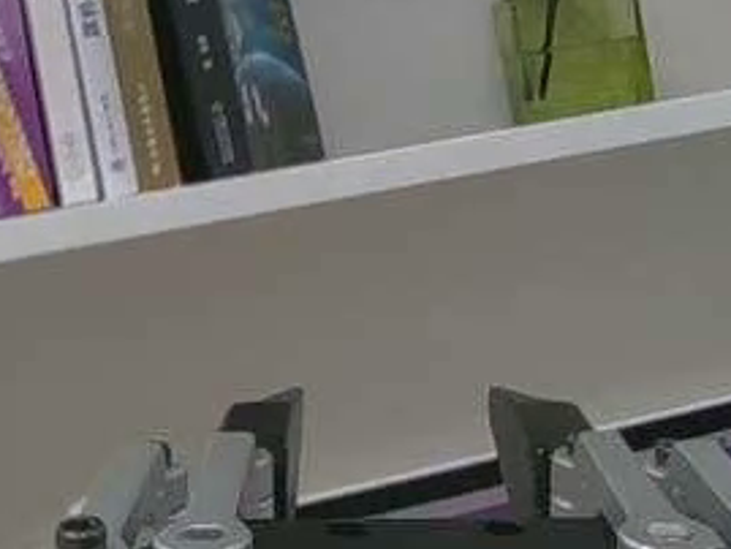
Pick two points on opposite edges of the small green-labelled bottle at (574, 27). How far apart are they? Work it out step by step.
Actual size ~ 9.7 cm
Edge pixels: (498, 41), (639, 16)
Size in the image = sqrt((639 - 498)**2 + (41 - 16)**2) = 143 px
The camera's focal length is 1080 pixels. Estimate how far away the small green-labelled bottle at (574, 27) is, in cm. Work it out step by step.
Depth = focal length * actual size / size in the image = 1080 * 9.7 / 143 = 73.3 cm
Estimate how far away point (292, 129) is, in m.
0.639
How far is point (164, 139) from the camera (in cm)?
51.2
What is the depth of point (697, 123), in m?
0.483
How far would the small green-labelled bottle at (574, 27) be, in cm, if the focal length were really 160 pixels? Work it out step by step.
Depth = focal length * actual size / size in the image = 160 * 9.7 / 143 = 10.9 cm
